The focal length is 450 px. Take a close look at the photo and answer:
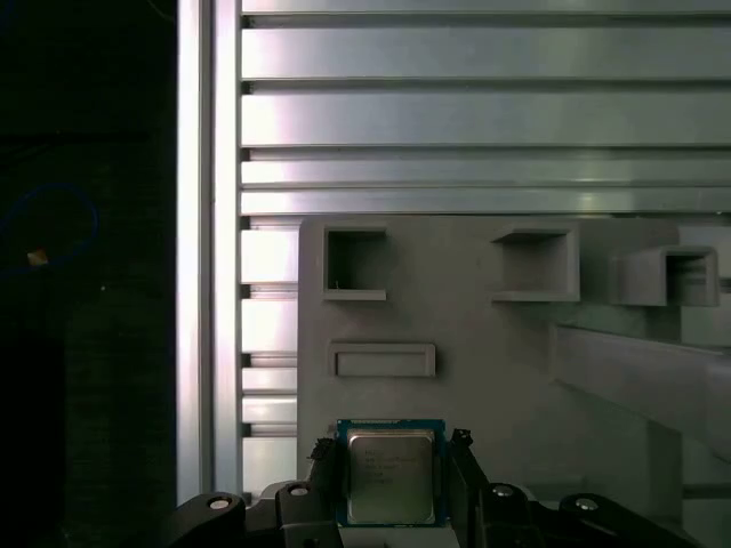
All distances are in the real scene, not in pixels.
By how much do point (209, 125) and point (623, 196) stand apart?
24.9cm

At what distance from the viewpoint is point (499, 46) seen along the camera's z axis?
0.266m

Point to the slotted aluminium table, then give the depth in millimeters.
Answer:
(458, 114), 265 millimeters

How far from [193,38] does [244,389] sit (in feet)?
0.688

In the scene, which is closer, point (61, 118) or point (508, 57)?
point (508, 57)

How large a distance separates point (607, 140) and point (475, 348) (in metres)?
0.146

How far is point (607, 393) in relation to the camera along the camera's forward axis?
200mm

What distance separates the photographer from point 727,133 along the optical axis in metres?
0.265

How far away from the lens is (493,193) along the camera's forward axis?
0.868 ft

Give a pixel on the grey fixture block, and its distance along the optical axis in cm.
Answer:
[490,377], 25.5 cm

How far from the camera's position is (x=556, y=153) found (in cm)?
26.6

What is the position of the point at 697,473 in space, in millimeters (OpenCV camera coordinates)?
(195, 113, 261)

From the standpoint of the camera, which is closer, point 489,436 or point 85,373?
point 489,436

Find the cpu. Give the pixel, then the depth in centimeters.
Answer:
(391, 476), 14.9 centimeters

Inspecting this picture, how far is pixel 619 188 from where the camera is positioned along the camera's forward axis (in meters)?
0.265

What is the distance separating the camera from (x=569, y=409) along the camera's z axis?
0.255 meters

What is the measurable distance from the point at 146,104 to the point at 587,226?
1.182 meters

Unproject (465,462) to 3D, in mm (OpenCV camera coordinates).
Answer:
(31, 55, 136)

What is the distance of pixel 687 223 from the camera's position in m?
0.266

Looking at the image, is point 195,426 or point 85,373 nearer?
point 195,426
